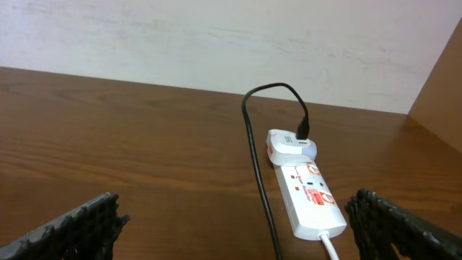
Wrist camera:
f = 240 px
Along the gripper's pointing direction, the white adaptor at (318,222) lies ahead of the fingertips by 129 millimetres.
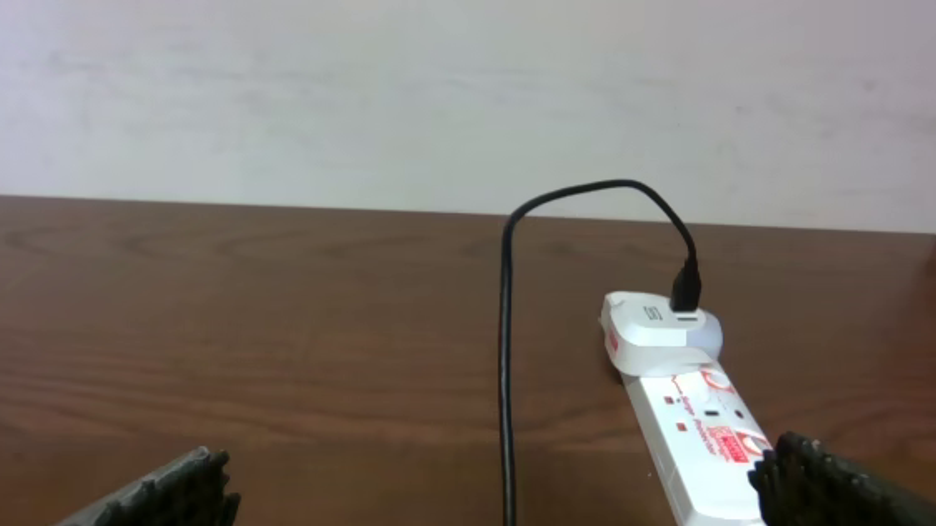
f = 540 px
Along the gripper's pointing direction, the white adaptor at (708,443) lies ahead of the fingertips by 165 millimetres.
